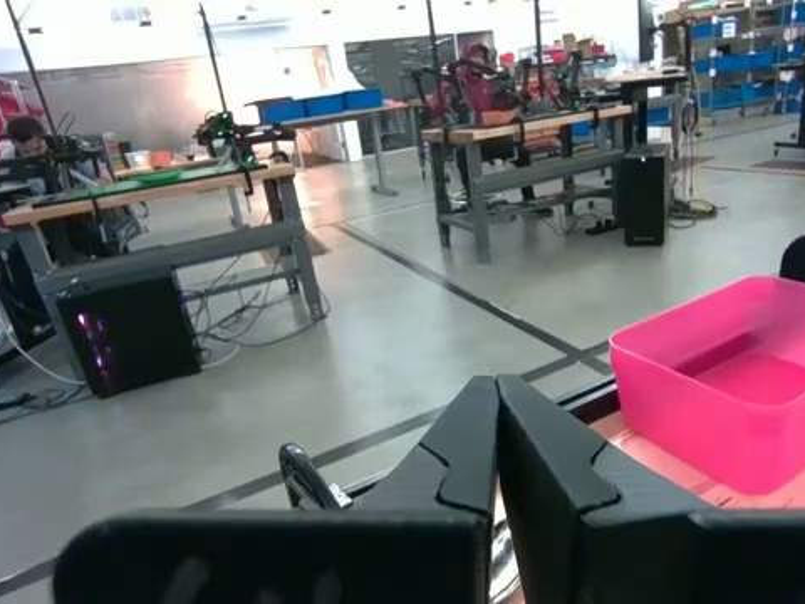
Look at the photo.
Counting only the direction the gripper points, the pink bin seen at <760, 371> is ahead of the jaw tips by 11.7 in.
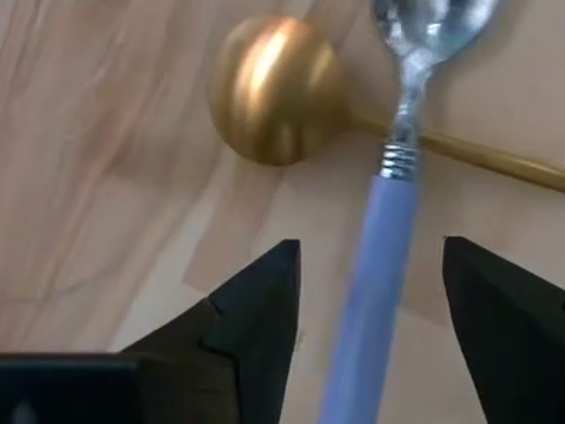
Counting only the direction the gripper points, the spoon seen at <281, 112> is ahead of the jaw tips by 0.7 in.
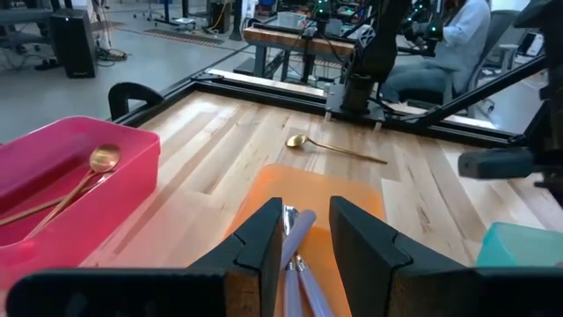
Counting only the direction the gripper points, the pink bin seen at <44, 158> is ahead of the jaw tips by 8.2 in.
